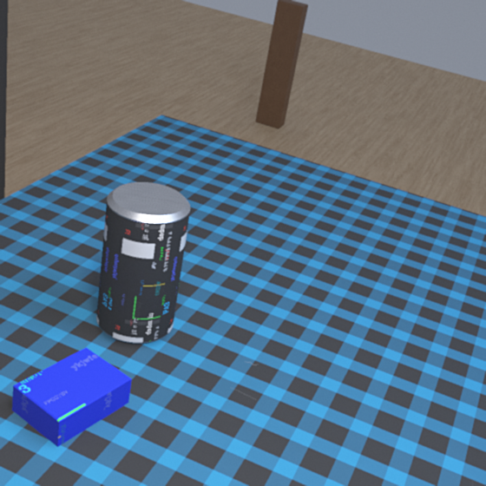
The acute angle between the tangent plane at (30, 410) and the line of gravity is 0 degrees.
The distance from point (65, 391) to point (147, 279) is 4.4 inches.
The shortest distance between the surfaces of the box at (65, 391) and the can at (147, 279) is 1.8 inches.
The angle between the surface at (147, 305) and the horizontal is 90 degrees.
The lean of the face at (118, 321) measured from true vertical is 0 degrees.
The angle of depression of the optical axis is 29 degrees.
